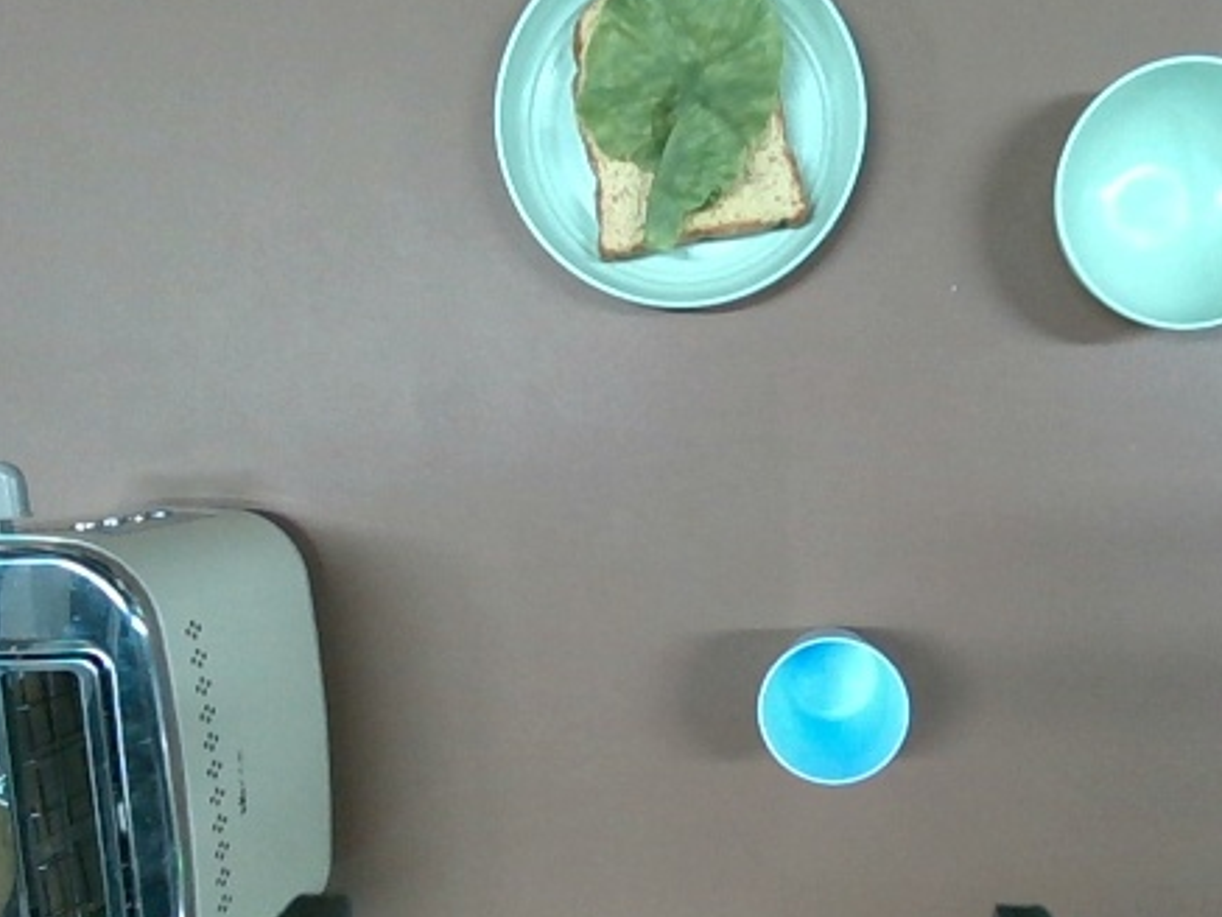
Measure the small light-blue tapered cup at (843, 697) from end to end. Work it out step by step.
True size: about 8.5 cm
Opposite edges: (789, 770), (878, 652)
Size in the image = sqrt((878 - 789)^2 + (770 - 652)^2) = 148 px
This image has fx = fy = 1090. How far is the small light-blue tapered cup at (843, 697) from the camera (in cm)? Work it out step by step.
Depth = focal length * true size / size in the image = 1090 * 8.5 / 148 = 62.6 cm
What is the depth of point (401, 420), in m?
0.62
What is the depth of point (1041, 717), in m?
0.64
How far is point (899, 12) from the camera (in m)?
0.59
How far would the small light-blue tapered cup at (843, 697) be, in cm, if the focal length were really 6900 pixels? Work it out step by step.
Depth = focal length * true size / size in the image = 6900 * 8.5 / 148 = 396.3 cm
